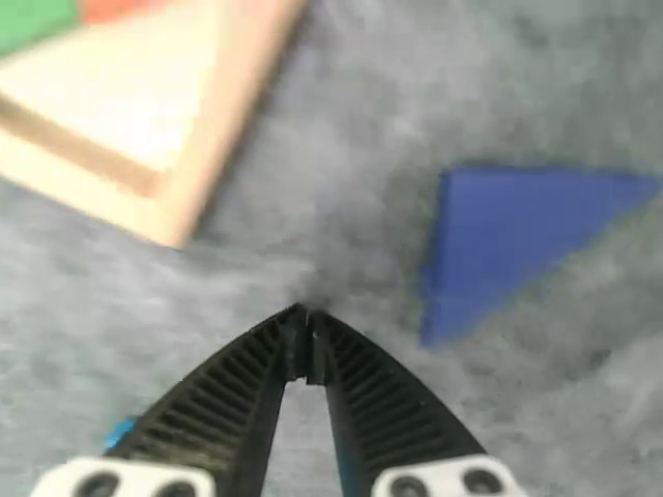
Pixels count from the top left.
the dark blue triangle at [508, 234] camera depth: 11 cm
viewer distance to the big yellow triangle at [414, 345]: Not in frame
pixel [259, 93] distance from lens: 10 cm
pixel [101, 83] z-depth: 10 cm
